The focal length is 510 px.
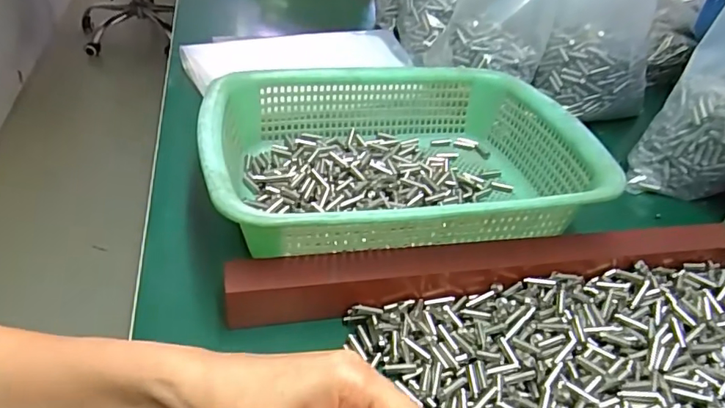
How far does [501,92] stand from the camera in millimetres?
500

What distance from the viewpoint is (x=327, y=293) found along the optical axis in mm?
324

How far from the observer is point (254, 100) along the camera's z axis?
46.2cm

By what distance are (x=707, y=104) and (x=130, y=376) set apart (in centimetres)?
51.6

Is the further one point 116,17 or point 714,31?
point 116,17

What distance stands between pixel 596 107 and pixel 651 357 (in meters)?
0.344

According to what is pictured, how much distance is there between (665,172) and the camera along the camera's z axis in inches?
19.56

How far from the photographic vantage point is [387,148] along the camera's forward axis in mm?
496

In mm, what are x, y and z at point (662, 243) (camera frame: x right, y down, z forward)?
(227, 30, 384)

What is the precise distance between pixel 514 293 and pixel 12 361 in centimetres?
29.9

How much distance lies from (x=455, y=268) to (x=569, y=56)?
1.135ft

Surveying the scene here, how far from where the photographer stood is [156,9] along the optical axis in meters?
2.495

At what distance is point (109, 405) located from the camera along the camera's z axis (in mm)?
243

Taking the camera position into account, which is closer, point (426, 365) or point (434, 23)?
point (426, 365)

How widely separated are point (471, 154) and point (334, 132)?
0.139m

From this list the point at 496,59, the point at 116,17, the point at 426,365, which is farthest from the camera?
the point at 116,17

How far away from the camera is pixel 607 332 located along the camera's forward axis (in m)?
0.335

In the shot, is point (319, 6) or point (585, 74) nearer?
point (585, 74)

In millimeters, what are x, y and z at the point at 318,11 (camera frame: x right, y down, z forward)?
(-94, -406, 1070)

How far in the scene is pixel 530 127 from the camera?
46.7cm

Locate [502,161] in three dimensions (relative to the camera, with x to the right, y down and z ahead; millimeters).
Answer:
(136, -41, 494)

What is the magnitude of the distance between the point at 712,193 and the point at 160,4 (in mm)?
2595

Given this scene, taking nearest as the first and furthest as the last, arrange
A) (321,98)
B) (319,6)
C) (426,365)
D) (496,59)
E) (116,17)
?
(426,365), (321,98), (496,59), (319,6), (116,17)
